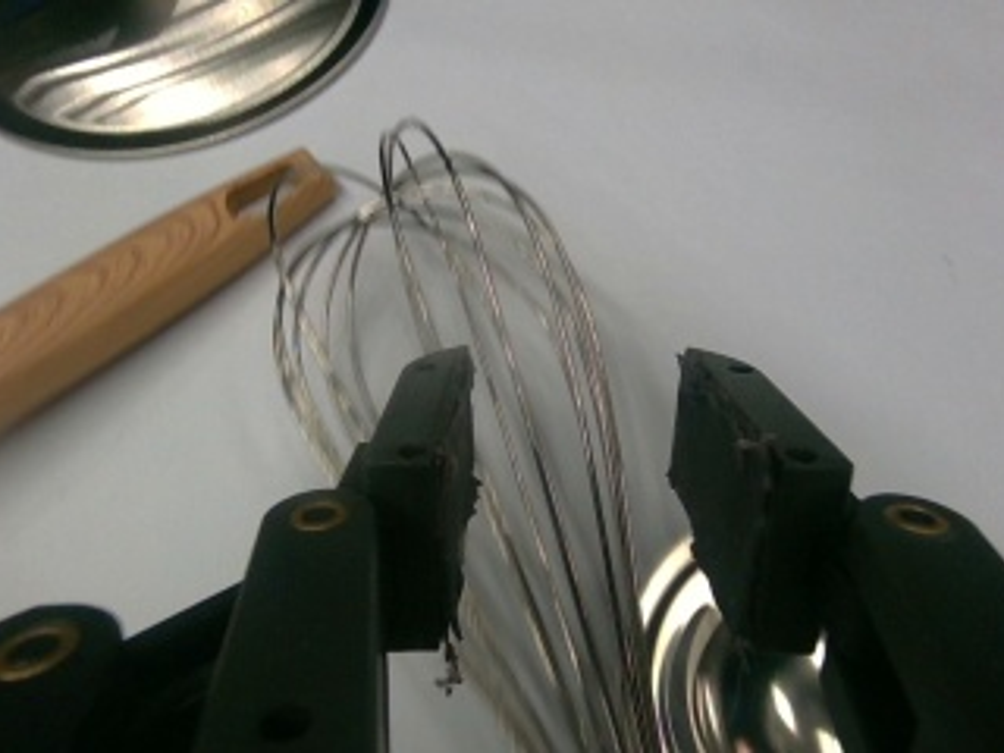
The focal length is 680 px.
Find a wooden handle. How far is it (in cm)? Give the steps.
Position in the image: (10, 362)
Edges: (54, 277), (105, 363)
Size in the image = √((105 - 54)² + (363 - 277)²) = 100 px
Physical size ≈ 2.2 cm
Depth = focal length · physical size / size in the image = 680 · 2.2 / 100 = 15.0 cm
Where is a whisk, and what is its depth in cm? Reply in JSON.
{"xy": [550, 651], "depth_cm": 14.1}
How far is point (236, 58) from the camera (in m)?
0.21
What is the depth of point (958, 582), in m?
0.06
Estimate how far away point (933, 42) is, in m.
0.21
